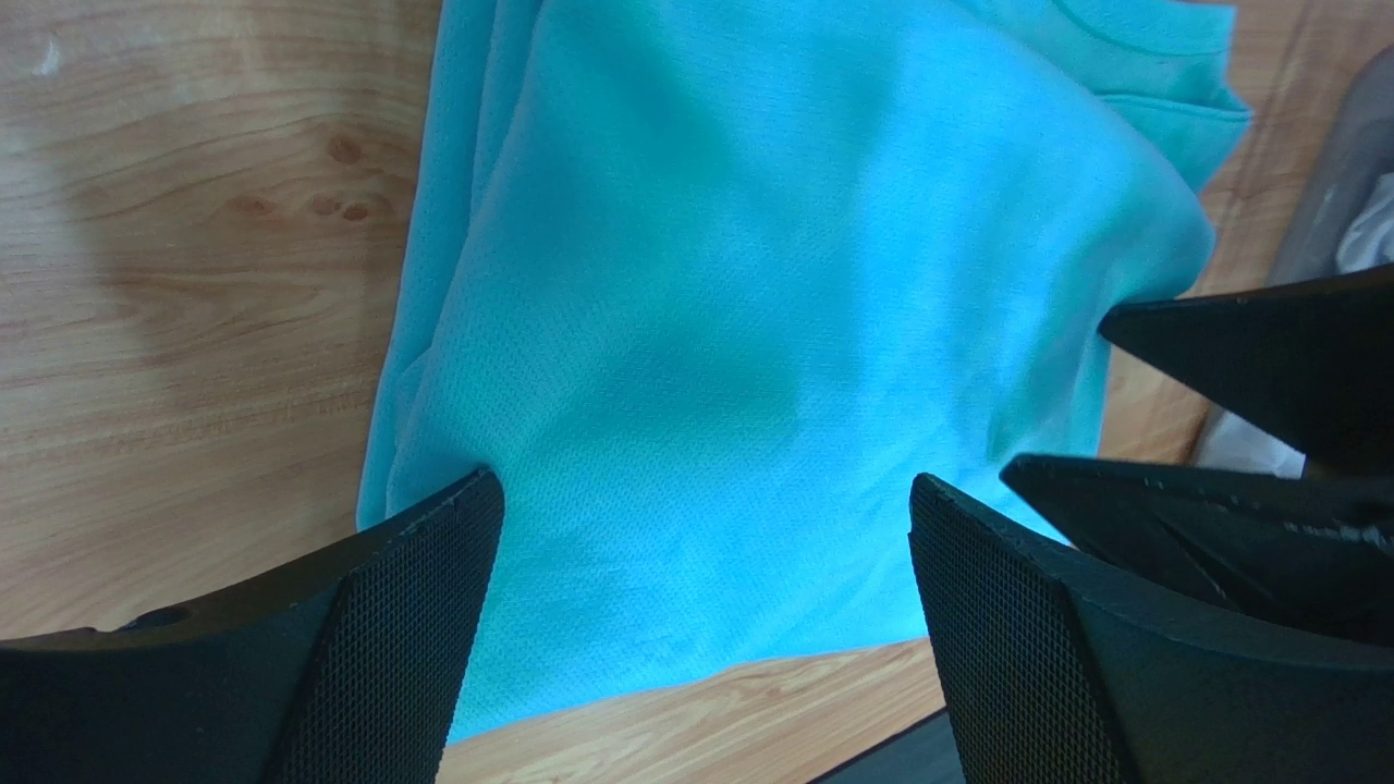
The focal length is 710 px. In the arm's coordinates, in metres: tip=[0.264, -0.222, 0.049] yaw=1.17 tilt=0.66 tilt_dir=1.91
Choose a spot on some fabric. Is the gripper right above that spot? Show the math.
Fabric: at (796, 216)
Spot straight below the gripper: (661, 448)
Gap right in the picture ≈ 0.033 m
Gap up in the picture ≈ 0.051 m
Picture right, in the arm's axes = (cos(yaw), sin(yaw)) = (cos(1.17), sin(1.17)) = (0.390, 0.921)
Picture up, in the arm's axes = (-sin(yaw), cos(yaw)) = (-0.921, 0.390)
Move = gap right × picture right + gap up × picture up = 0.033 × (0.390, 0.921) + 0.051 × (-0.921, 0.390) = (-0.034, 0.050) m
Target = tip + move = (0.264, -0.222) + (-0.034, 0.050) = (0.230, -0.172) m
Distance to move = √((-0.034)² + 0.050²) = 0.060 m
Lined up (within 0.02 m)? 0.060 ≥ 0.02, so no
